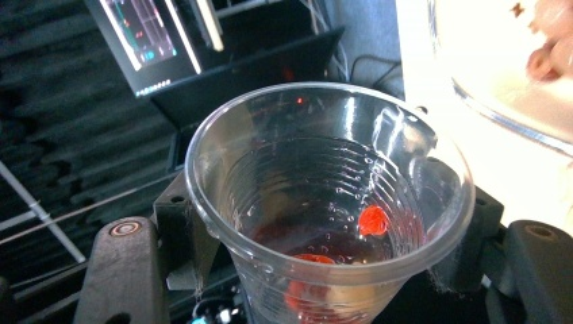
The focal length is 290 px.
[request] So how far away from us is the spot at <52, 100> in this picture? Measure in m. Number only.
[reply] 1.77
[request] I want to know how far the lit monitor at <145, 35> is from the spot at <19, 31>. Measure in m. Number only. If something is missing from the image, reply skip.
[reply] 0.86
